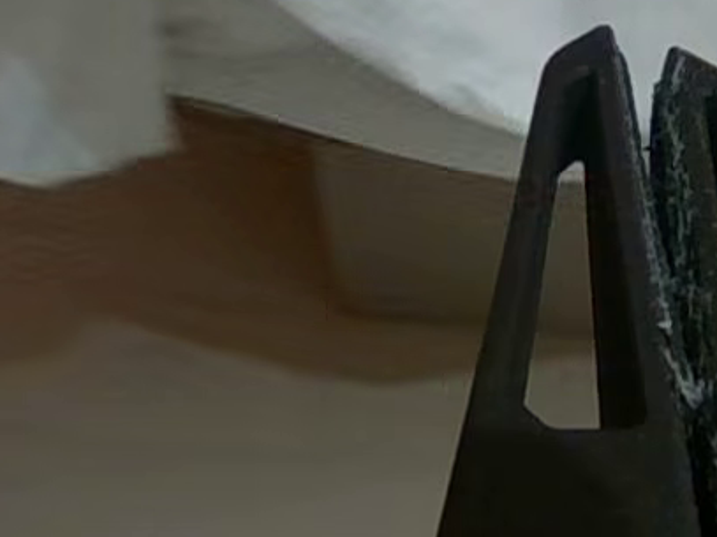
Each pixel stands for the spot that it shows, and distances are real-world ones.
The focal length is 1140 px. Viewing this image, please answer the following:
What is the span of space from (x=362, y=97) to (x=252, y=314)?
0.40m

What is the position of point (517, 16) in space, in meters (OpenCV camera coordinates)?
(0.068, -0.108, 0.480)

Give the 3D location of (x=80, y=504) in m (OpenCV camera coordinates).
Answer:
(-0.201, 0.173, 0.935)

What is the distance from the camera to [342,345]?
3.212ft

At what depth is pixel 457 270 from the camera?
0.91m

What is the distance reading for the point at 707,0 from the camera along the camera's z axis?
45.2 cm

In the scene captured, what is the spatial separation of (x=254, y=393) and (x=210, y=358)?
0.173 feet

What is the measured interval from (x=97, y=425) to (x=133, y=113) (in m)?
0.37

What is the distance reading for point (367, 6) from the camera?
430mm

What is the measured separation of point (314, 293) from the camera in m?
1.01

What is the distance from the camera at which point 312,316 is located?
99.8 cm

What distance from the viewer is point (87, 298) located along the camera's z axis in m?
1.04

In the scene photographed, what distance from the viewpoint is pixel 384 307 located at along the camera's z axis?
0.98 m

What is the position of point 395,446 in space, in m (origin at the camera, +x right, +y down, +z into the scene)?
(0.033, 0.137, 0.922)

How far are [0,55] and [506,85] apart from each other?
242 mm

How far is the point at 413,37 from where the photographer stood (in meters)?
0.44
